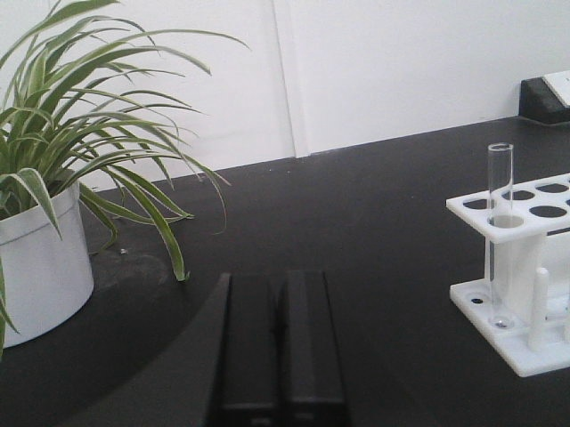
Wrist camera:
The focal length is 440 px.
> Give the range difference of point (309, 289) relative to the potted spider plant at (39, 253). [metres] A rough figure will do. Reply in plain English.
My estimate is -0.30 metres.
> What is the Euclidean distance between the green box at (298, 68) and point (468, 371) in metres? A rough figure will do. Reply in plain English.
No green box in view, so I can't say.
